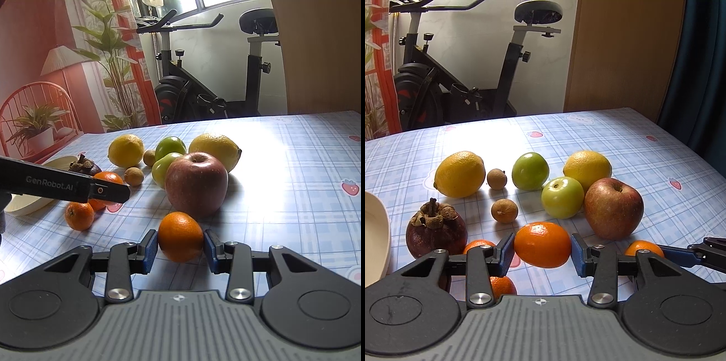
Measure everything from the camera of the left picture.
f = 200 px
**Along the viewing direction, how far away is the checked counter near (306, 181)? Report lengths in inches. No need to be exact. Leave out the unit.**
8

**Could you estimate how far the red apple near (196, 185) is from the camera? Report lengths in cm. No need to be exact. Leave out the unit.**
17

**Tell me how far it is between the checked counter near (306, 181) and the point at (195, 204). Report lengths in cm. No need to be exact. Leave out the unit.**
13

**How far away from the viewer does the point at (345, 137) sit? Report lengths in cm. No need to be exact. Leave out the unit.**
25

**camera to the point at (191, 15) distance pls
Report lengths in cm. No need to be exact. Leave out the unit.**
102

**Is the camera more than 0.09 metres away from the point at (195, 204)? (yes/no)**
Yes

